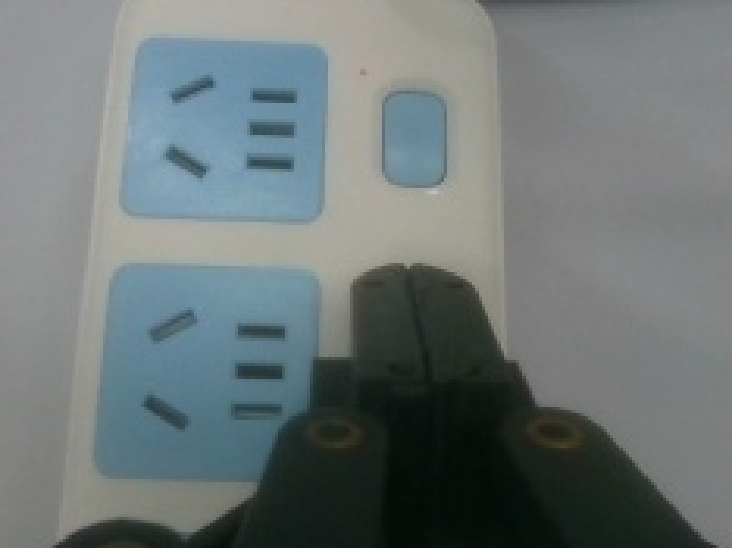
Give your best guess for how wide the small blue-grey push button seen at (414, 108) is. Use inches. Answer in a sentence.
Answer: The small blue-grey push button seen at (414, 108) is roughly 0.4 inches across.
